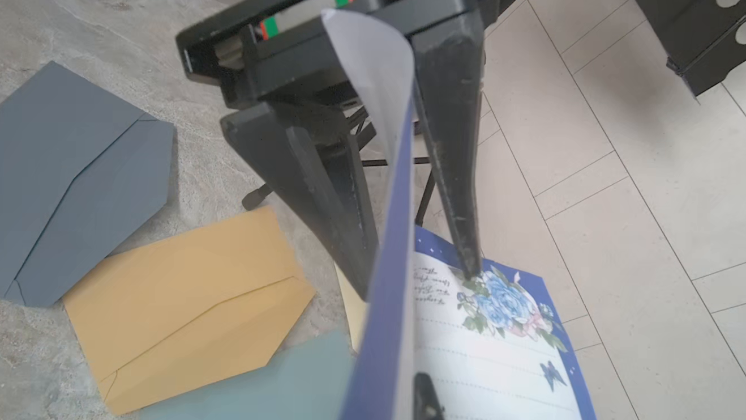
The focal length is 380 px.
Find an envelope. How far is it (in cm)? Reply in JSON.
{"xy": [184, 311], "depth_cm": 38.1}
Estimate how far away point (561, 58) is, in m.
0.58
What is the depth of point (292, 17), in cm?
11.2
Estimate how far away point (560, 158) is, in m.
0.58
